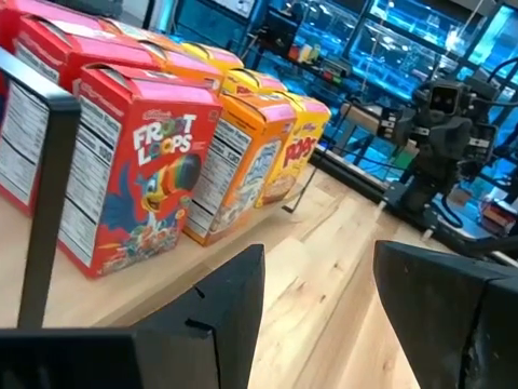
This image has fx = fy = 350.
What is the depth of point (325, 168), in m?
0.75
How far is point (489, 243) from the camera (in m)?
0.64
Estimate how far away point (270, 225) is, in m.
0.46
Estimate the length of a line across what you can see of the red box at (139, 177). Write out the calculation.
Physical span ≈ 12.0 cm
Opposite edges: (128, 264), (153, 72)
Span in the image = √((153 − 128)² + (264 − 72)²) = 194 px
